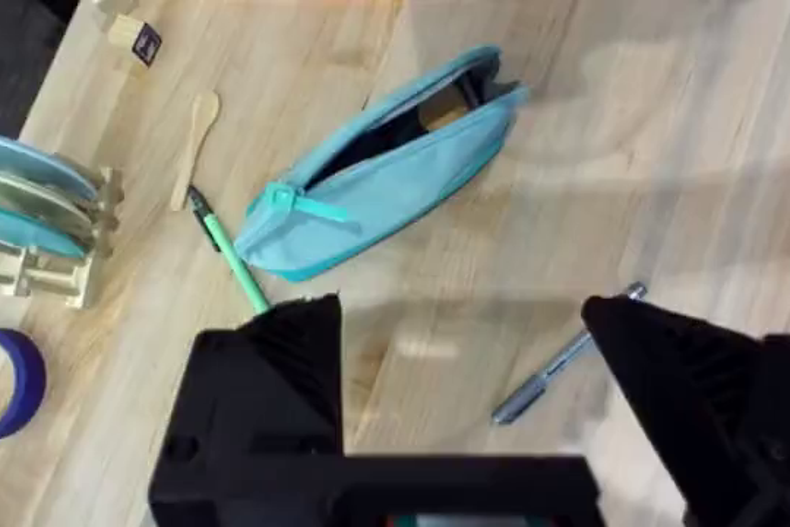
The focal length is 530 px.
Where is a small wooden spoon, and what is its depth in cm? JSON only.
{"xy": [205, 110], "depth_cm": 47.4}
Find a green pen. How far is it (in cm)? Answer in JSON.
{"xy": [205, 214], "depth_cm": 45.3}
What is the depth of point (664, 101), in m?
0.401
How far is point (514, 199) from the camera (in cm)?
41.2
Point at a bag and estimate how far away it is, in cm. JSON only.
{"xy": [410, 151], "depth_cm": 33.6}
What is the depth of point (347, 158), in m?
0.360
